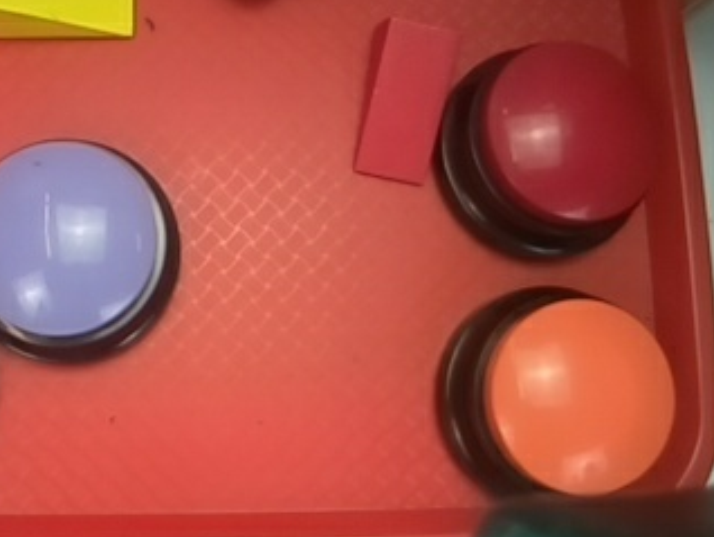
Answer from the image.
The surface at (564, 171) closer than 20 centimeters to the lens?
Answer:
No
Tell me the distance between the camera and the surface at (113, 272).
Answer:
About 25.5 centimeters
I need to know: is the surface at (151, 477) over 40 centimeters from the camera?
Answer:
No
